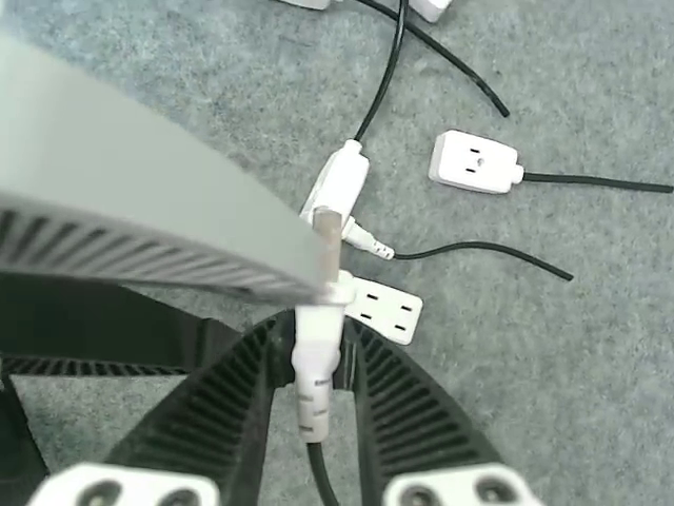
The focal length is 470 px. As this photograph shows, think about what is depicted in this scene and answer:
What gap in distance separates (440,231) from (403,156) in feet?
0.175

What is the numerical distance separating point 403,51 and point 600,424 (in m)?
0.288

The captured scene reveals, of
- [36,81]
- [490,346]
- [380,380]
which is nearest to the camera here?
[36,81]

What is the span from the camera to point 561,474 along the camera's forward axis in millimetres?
331

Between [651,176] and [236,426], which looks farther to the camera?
[651,176]

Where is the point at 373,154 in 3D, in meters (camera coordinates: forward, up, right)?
(0.295, 0.062, 0.016)

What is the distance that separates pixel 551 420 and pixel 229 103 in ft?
0.966

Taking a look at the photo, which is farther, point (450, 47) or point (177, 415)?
point (450, 47)

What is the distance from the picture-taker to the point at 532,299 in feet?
1.056

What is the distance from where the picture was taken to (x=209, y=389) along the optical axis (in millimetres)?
92

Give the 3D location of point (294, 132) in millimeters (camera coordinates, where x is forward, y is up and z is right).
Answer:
(284, 72, -32)

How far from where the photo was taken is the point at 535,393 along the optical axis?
0.325 metres

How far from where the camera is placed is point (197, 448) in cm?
7.6

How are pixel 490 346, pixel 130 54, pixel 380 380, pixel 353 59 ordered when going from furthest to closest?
1. pixel 490 346
2. pixel 353 59
3. pixel 130 54
4. pixel 380 380

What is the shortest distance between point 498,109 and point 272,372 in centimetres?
26.4

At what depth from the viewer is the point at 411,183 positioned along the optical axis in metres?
0.301

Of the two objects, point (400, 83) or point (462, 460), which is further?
point (400, 83)

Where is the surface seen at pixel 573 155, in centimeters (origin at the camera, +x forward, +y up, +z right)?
(32.5, 6.7, 15.4)

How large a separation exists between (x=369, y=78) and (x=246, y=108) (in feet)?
0.252

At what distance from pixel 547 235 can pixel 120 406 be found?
287 mm

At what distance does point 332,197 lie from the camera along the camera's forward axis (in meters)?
0.261

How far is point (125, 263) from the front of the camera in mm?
76

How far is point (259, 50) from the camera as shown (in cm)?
27.7
